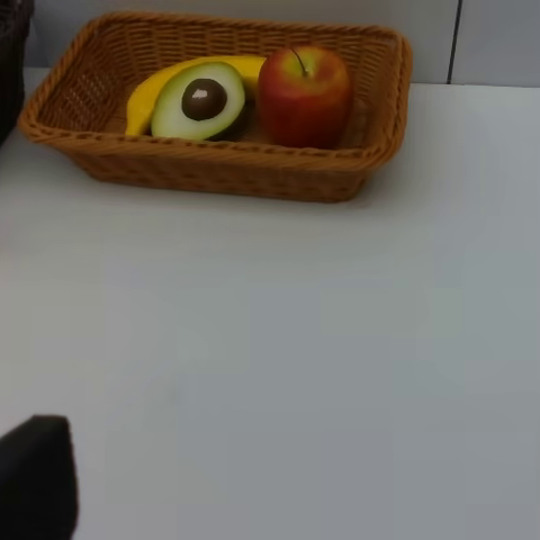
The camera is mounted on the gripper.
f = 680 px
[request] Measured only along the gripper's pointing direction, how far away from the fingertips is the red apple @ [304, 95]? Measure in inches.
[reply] Around 17.6 inches forward.
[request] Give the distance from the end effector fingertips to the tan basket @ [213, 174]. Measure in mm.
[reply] 443 millimetres in a straight line.
